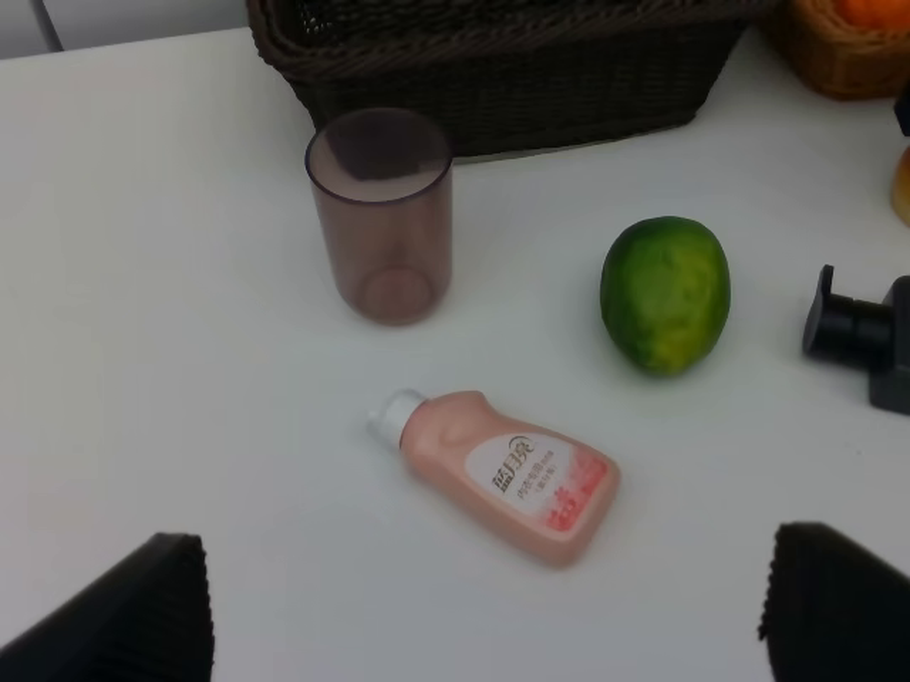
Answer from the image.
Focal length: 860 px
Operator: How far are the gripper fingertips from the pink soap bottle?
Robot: About 253 mm.
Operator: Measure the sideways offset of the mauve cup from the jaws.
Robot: About 43 mm to the left.
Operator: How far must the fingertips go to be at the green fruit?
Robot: About 307 mm.
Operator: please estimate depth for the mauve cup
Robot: Close to 434 mm.
